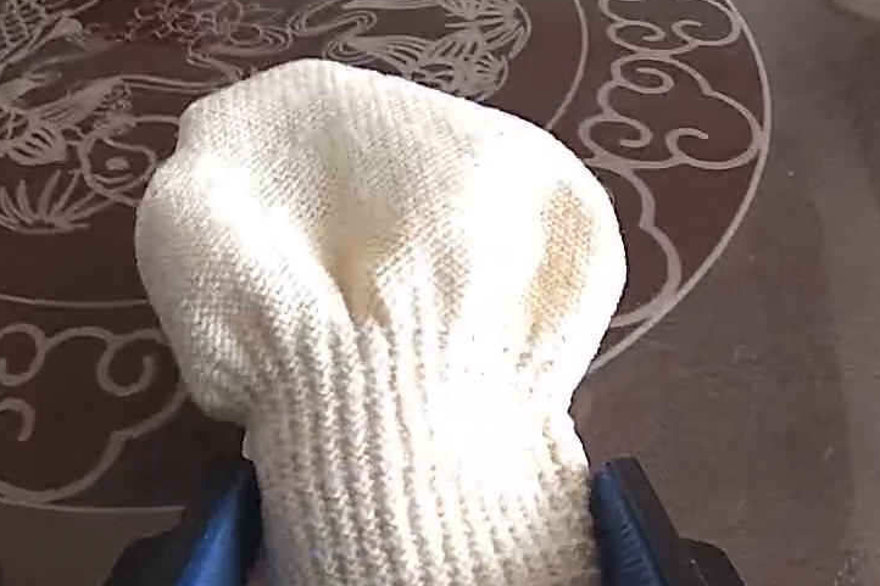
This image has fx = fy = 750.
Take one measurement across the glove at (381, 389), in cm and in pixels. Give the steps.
Real size ≈ 6.4 cm
Edges: (206, 412), (590, 362)
Size in pixels = sqrt((590 - 206)^2 + (412 - 362)^2) = 387 px
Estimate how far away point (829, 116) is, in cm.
19.8
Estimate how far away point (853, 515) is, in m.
0.123
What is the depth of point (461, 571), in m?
0.101
